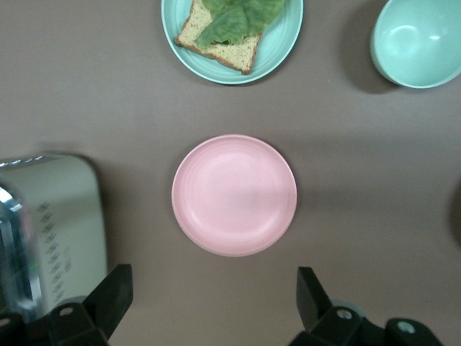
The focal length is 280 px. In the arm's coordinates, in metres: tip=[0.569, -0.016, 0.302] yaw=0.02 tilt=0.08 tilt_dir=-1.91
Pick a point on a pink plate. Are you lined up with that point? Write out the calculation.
Pink plate: pixel (234, 191)
Spot straight below the gripper: (231, 184)
Gap right in the image ≈ 0.005 m
Gap up in the image ≈ -0.011 m
Image right, in the arm's axes = (cos(yaw), sin(yaw)) = (cos(0.02), sin(0.02)) = (1.000, 0.020)
Image up, in the arm's axes = (-sin(yaw), cos(yaw)) = (-0.020, 1.000)
Move = gap right × image right + gap up × image up = 0.005 × (1.000, 0.020) + (-0.011) × (-0.020, 1.000) = (0.005, -0.011) m
New position = tip + move = (0.569, -0.016) + (0.005, -0.011) = (0.574, -0.027) m
Length of the move = √(0.005² + (-0.011)²) = 0.012 m
Lined up (within 0.02 m)? 0.012 < 0.02, so yes
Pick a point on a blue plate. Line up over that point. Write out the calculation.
Blue plate: pixel (279, 37)
Spot straight below the gripper: (231, 184)
Gap right in the image ≈ 0.074 m
Gap up in the image ≈ 0.219 m
Image right, in the arm's axes = (cos(yaw), sin(yaw)) = (cos(0.02), sin(0.02)) = (1.000, 0.020)
Image up, in the arm's axes = (-sin(yaw), cos(yaw)) = (-0.020, 1.000)
Move = gap right × image right + gap up × image up = 0.074 × (1.000, 0.020) + 0.219 × (-0.020, 1.000) = (0.070, 0.220) m
New position = tip + move = (0.569, -0.016) + (0.070, 0.220) = (0.639, 0.204) m
Length of the move = √(0.070² + 0.220²) = 0.231 m
Lined up already (within 0.02 m)? 0.231 ≥ 0.02, so no
